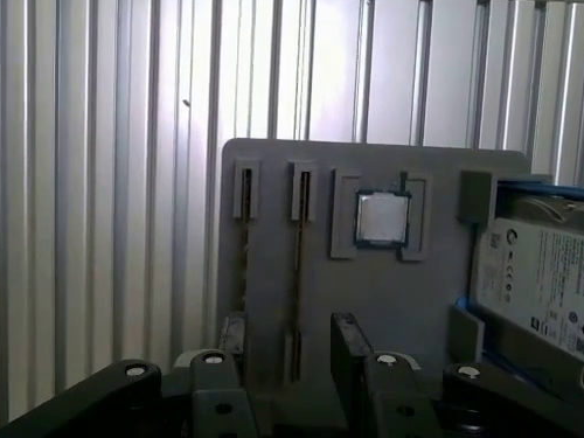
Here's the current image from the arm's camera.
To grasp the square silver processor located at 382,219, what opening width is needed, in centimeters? 3.3 centimeters
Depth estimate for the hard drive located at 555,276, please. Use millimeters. 231 millimeters
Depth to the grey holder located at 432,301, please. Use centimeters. 31.4 centimeters
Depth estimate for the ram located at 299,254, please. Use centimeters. 30.4 centimeters
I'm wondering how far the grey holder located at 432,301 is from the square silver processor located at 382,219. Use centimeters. 7.2 centimeters
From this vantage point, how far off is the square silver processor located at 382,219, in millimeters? 297 millimeters
